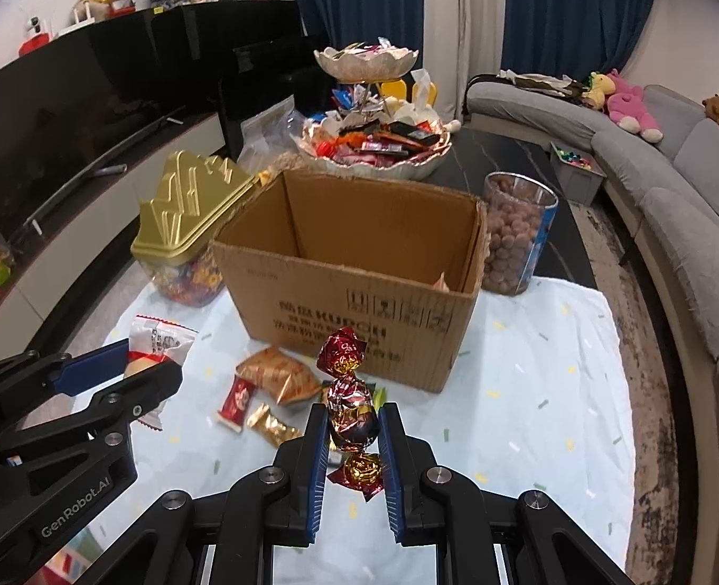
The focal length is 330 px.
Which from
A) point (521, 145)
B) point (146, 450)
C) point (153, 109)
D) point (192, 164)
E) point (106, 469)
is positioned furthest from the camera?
point (153, 109)

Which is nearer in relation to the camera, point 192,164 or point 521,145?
point 192,164

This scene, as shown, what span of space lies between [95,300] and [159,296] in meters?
0.993

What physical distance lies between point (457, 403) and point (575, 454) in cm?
14.9

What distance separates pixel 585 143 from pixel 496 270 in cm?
165.9

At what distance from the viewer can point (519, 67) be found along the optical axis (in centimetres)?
181.6

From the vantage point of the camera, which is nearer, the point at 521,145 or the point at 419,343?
the point at 419,343

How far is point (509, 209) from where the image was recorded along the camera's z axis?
0.343m

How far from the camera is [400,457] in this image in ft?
0.276

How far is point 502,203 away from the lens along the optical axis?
34.6 centimetres

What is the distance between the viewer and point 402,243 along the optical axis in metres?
0.384

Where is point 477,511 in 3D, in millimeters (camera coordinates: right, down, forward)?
(29, 51, 61)

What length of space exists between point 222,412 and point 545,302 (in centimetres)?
43.4

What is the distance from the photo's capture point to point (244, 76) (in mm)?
1422

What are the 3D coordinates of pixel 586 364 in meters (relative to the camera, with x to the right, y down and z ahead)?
(0.289, 0.083, 0.333)

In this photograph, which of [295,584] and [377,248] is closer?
[295,584]

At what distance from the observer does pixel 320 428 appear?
10.0 cm

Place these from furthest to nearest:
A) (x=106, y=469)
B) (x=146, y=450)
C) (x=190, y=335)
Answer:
(x=146, y=450) > (x=190, y=335) > (x=106, y=469)

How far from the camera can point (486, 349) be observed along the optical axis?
36.0cm

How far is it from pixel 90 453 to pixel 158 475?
273mm

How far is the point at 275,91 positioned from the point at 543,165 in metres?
1.689

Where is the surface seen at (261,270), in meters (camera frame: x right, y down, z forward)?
(-0.084, -0.020, 0.272)

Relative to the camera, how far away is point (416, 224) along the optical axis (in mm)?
359
